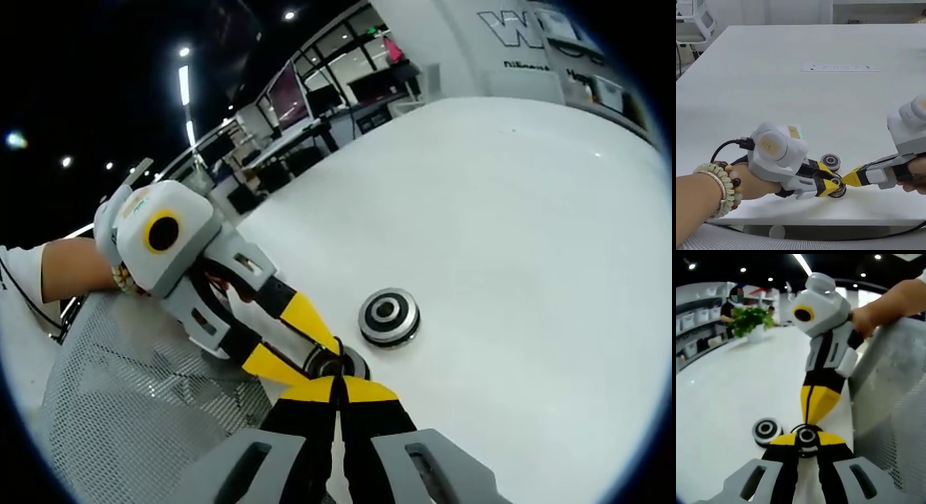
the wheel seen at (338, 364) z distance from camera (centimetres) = 14
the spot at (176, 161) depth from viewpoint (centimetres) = 393
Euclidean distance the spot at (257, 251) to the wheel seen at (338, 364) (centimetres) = 10
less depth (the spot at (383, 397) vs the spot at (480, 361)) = spot at (383, 397)
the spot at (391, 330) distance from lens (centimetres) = 14
